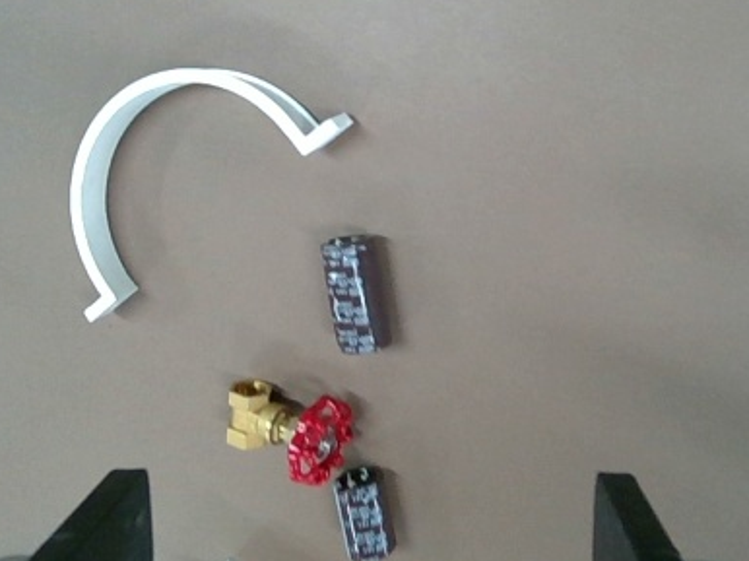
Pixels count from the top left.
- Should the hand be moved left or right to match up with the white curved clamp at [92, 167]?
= left
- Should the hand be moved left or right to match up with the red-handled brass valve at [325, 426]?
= left
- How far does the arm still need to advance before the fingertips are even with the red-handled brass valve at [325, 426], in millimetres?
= 243
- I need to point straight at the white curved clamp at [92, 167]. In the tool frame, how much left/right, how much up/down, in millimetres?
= left: 180, then up: 74
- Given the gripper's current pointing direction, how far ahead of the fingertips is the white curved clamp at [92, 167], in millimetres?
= 278
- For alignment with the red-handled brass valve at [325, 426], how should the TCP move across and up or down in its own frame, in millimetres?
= left: 42, then down: 67
